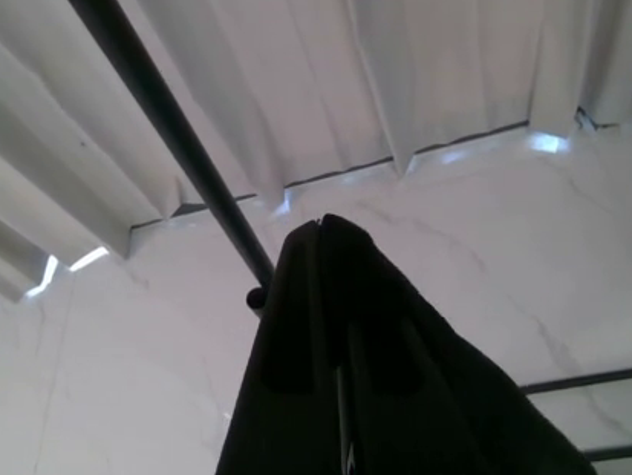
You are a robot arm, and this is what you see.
depth to the surface at [507, 330]: 116.1 cm
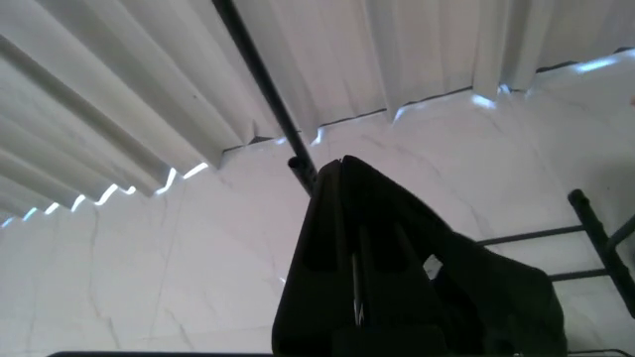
depth to the surface at [21, 72]: 114.4 cm
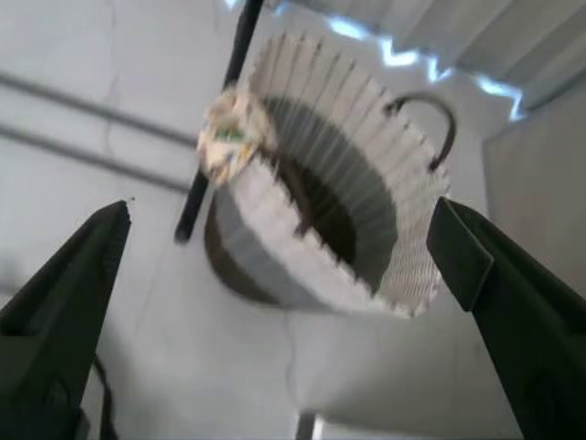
depth to the surface at [33, 149]: 93.2 cm
